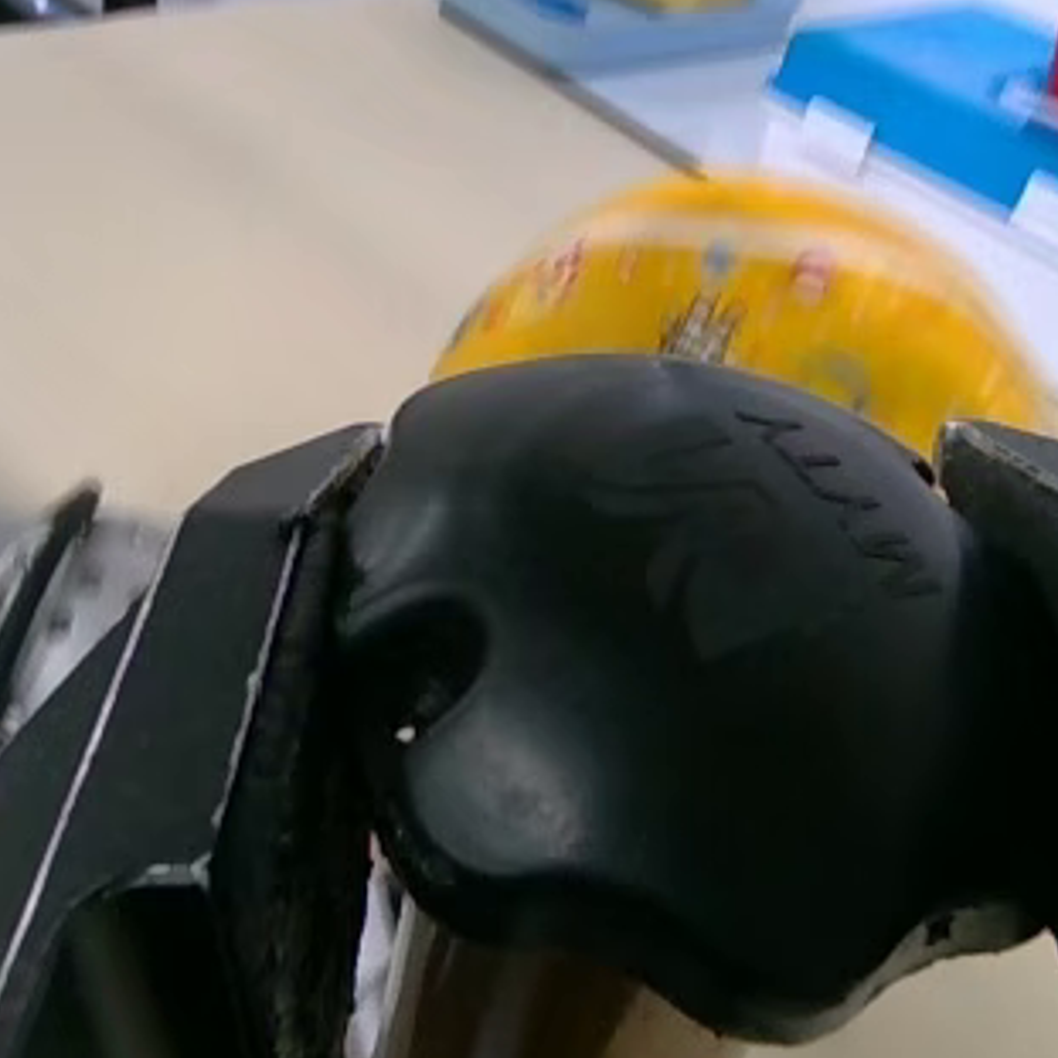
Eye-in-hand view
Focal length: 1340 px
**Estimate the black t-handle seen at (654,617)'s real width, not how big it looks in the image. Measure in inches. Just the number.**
1.5

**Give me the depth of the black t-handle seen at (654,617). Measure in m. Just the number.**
0.070

